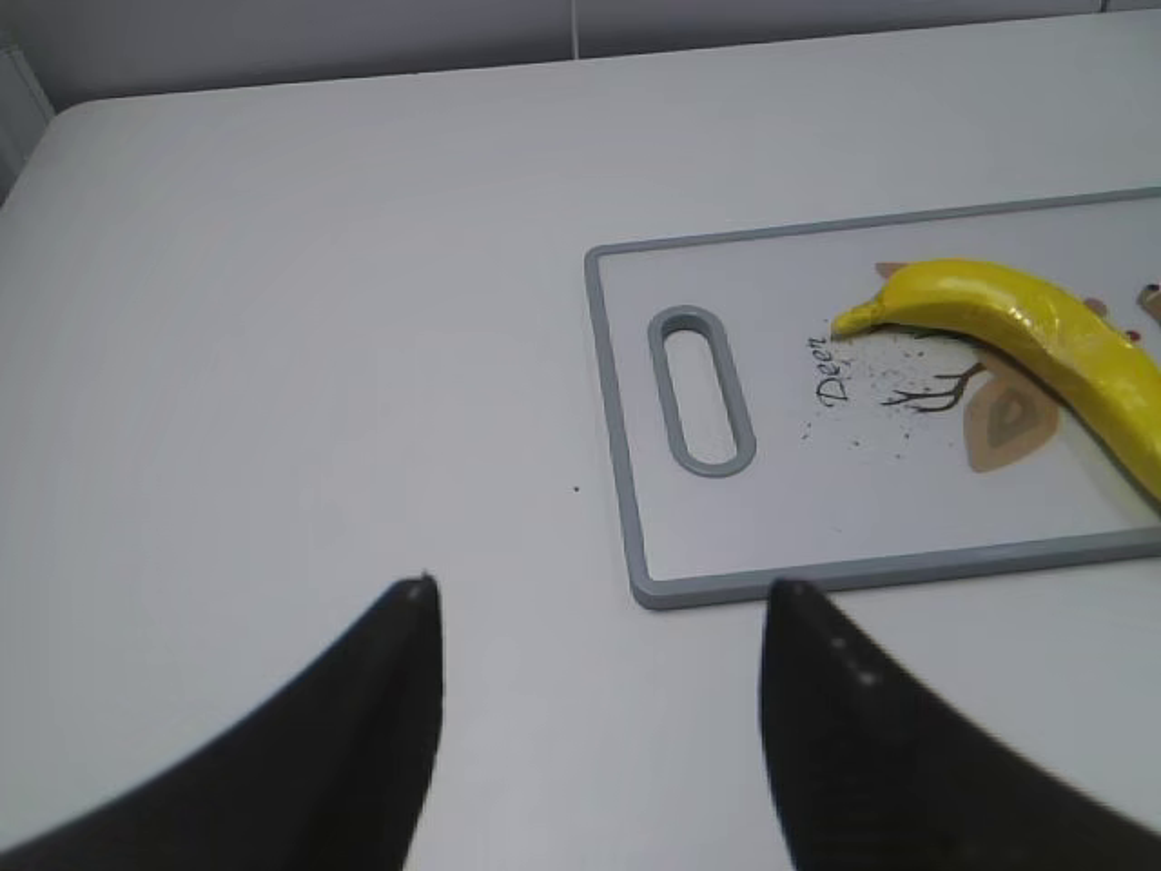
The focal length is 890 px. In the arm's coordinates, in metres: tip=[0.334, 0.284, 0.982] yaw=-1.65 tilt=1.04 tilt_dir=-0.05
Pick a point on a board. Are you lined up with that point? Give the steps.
Board: at (848, 485)
Where the gripper would land if it went straight down: below the picture
Error right in the picture ≈ 0.104 m
Error up in the picture ≈ 0.175 m
Picture right, in the arm's axes = (cos(yaw), sin(yaw)) = (cos(-1.65), sin(-1.65)) = (-0.079, -0.997)
Picture up, in the arm's axes = (-sin(yaw), cos(yaw)) = (0.997, -0.079)
Move = error right * picture right + error up * picture up = 0.104 * (-0.079, -0.997) + 0.175 * (0.997, -0.079) = (0.166, -0.118) m
Target = tip + move = (0.334, 0.284) + (0.166, -0.118) = (0.500, 0.166) m
Length of the move = sqrt(0.166^2 + (-0.118)^2) = 0.204 m
Lined up (within 0.02 m)? 0.204 >= 0.02, so no
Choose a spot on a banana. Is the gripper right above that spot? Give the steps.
Banana: at (1005, 307)
Where the gripper would land if it went straight down: below the picture
Error right in the picture ≈ 0.186 m
Error up in the picture ≈ 0.256 m
Picture right, in the arm's axes = (cos(yaw), sin(yaw)) = (cos(-1.65), sin(-1.65)) = (-0.079, -0.997)
Picture up, in the arm's axes = (-sin(yaw), cos(yaw)) = (0.997, -0.079)
Move = error right * picture right + error up * picture up = 0.186 * (-0.079, -0.997) + 0.256 * (0.997, -0.079) = (0.241, -0.206) m
Target = tip + move = (0.334, 0.284) + (0.241, -0.206) = (0.575, 0.078) m
Length of the move = sqrt(0.241^2 + (-0.206)^2) = 0.317 m
Lined up (within 0.02 m)? 0.317 >= 0.02, so no
